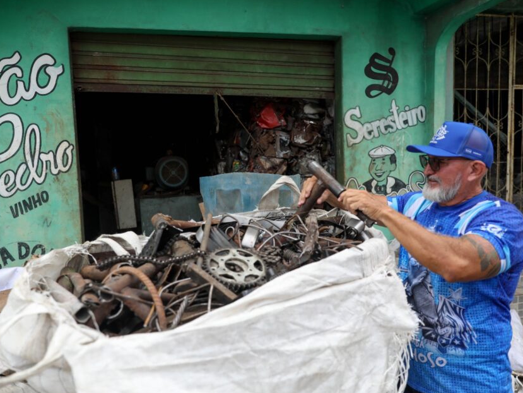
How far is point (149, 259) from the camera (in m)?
1.518
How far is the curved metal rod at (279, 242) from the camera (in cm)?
181.8
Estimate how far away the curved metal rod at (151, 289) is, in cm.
128.8
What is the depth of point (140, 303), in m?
1.289
